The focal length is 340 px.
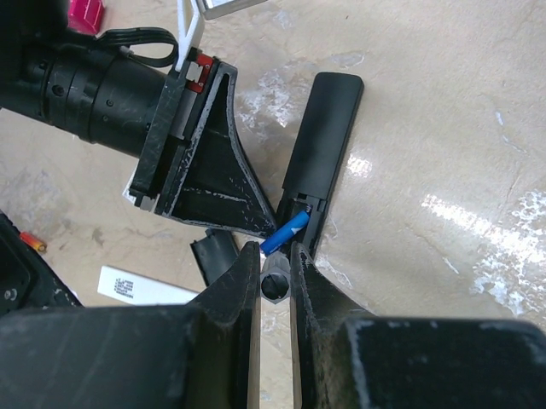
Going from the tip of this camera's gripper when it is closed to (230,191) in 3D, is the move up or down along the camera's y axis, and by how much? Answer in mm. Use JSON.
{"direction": "up", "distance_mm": 30}

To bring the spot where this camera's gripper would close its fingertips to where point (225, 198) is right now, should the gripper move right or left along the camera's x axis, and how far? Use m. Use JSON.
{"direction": "left", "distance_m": 0.034}

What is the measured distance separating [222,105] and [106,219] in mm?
233

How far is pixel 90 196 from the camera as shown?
14.63 inches

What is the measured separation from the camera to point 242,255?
4.95 inches

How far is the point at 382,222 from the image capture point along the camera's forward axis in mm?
234

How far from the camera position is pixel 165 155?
0.647ft

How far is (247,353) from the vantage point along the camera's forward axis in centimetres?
7.6

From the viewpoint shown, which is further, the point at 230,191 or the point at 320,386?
the point at 230,191

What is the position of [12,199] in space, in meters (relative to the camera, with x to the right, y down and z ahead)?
(-0.353, -0.013, 0.437)

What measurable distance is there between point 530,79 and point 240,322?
24.0 cm

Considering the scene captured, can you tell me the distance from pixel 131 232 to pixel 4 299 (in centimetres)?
19.8

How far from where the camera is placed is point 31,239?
396 millimetres

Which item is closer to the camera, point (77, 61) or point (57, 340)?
point (57, 340)

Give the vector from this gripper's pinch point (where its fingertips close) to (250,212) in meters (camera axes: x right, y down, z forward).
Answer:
(-0.019, -0.016, 0.083)

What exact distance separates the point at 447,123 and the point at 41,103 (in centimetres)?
24.6

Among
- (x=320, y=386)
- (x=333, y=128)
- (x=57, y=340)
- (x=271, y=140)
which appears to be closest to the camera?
(x=57, y=340)

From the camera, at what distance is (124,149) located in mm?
202

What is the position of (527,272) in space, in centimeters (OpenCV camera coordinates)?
(14.6, 3.7, 19.5)

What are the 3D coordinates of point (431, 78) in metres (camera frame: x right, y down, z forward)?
(0.106, -0.092, 0.233)

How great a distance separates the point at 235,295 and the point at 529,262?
0.631ft

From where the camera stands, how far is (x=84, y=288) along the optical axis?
1.165ft

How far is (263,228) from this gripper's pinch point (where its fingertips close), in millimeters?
93

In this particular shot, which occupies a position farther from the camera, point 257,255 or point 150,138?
point 150,138

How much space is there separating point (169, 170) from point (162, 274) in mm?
148

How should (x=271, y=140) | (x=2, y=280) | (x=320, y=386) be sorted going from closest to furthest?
(x=320, y=386), (x=271, y=140), (x=2, y=280)

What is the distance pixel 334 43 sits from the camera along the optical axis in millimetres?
268
